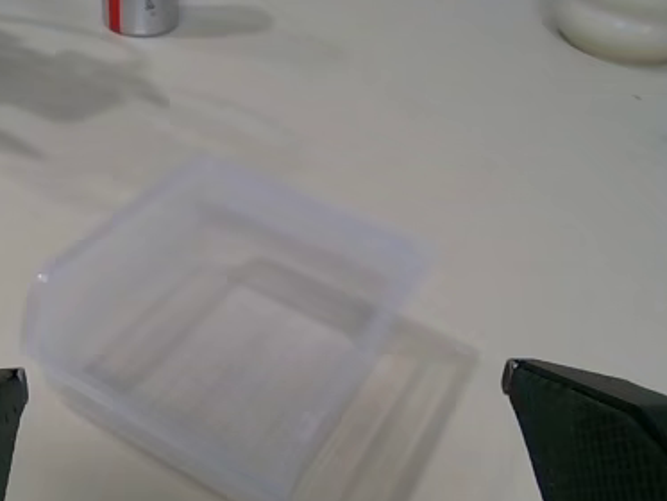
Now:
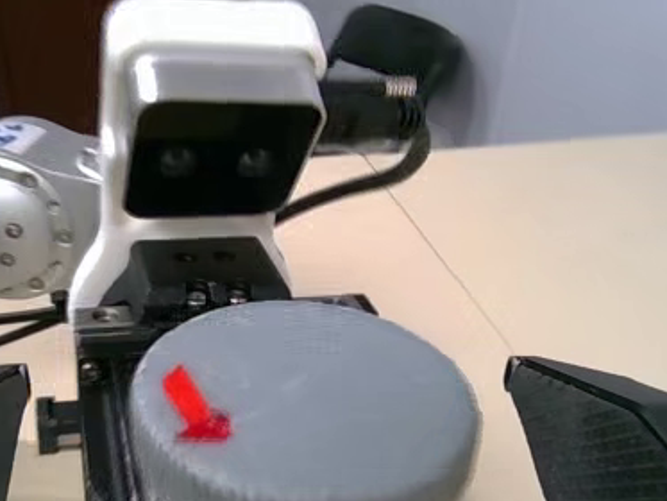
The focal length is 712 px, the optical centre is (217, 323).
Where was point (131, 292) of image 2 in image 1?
out of view
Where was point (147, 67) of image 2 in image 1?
out of view
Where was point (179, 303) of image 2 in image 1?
out of view
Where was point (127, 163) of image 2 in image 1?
out of view
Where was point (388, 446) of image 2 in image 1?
out of view
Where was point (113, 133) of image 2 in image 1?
out of view
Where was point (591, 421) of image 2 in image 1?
on the gripper
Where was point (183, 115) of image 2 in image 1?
out of view
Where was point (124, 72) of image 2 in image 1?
out of view
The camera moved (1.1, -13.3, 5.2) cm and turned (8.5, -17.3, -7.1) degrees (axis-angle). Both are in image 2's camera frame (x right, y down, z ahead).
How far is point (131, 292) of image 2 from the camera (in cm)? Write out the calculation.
Match in image 1: out of view, so can't triangulate
Estimated depth ≈ 17.2 cm
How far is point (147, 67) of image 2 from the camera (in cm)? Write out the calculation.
Match in image 1: out of view, so can't triangulate
Estimated depth ≈ 13.5 cm
